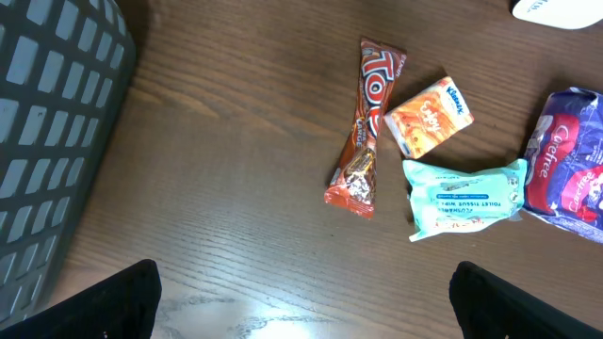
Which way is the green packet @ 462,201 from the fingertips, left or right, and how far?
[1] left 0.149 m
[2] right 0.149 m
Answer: 2
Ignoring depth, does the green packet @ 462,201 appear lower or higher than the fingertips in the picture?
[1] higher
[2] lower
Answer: 1
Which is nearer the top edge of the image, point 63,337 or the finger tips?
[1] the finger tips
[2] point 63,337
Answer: 1
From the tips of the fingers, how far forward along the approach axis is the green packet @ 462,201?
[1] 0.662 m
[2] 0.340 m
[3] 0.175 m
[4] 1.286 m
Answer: 3
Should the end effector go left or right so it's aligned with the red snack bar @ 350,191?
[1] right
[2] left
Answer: 1
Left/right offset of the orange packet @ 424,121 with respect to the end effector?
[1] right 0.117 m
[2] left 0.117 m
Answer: 1
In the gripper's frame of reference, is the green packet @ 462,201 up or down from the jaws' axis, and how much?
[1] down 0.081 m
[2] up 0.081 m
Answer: 1
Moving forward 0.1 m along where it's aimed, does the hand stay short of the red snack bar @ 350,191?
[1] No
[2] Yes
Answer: 2
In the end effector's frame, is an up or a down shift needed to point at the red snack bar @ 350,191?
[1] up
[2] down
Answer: 2
